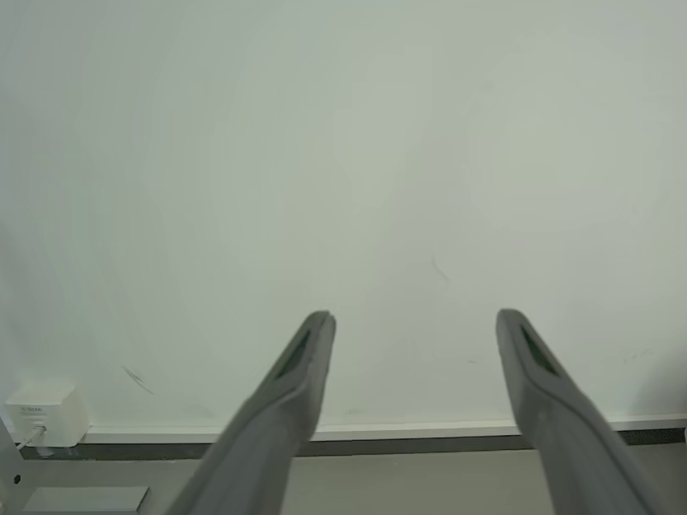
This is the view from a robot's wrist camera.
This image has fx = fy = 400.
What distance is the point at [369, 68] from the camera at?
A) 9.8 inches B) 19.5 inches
B)
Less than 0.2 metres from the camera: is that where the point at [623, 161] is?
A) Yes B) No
B)
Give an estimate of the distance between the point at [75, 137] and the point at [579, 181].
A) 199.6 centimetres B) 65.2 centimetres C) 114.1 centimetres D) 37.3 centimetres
B)
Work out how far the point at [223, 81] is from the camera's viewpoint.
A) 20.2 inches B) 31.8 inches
A)
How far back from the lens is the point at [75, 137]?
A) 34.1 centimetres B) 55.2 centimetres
B)
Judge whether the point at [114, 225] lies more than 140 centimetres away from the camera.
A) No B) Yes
A)
